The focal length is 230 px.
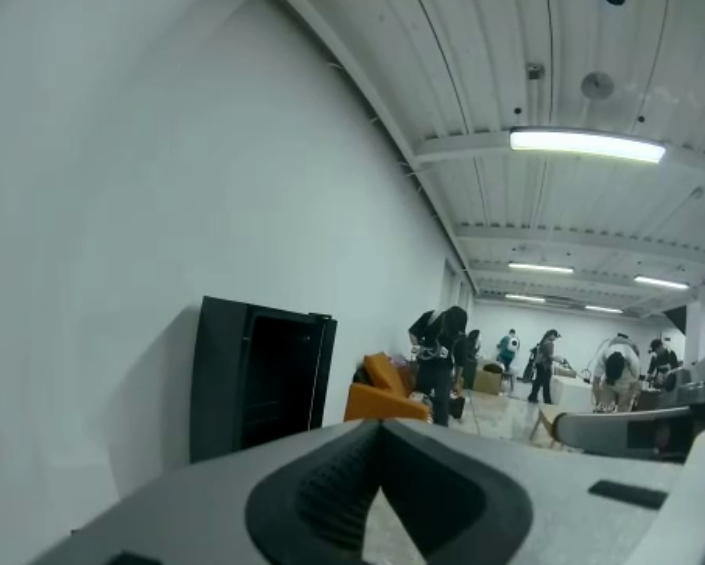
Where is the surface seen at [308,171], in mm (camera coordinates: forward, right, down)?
(1342, -262, -652)

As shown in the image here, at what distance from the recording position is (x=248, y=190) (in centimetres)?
105.9

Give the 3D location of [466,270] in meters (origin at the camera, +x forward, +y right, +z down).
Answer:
(4.987, 2.572, -0.324)

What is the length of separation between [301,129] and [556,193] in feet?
8.82

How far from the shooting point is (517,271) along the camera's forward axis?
426.7cm

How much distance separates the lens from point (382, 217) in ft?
6.65

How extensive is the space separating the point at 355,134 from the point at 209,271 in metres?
1.41

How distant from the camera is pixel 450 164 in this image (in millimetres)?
2245

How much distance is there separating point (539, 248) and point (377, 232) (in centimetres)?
325.2

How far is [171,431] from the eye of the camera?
2.529 ft

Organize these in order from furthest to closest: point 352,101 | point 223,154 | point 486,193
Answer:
1. point 486,193
2. point 352,101
3. point 223,154

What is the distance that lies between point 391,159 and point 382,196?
425mm

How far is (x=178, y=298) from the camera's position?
0.84 metres

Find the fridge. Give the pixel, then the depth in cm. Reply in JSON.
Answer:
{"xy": [256, 374], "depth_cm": 101.5}

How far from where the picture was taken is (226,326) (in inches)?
29.06

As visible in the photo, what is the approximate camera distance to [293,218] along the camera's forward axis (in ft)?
4.22

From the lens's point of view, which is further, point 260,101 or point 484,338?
point 484,338

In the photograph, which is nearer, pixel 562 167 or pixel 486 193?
pixel 562 167
